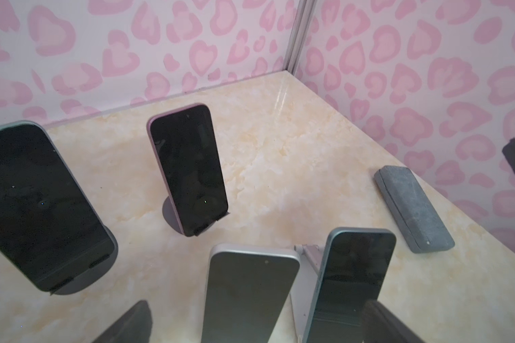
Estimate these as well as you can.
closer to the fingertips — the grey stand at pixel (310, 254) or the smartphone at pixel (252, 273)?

smartphone

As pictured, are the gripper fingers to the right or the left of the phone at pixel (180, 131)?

right

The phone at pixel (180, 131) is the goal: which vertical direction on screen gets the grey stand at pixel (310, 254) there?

up

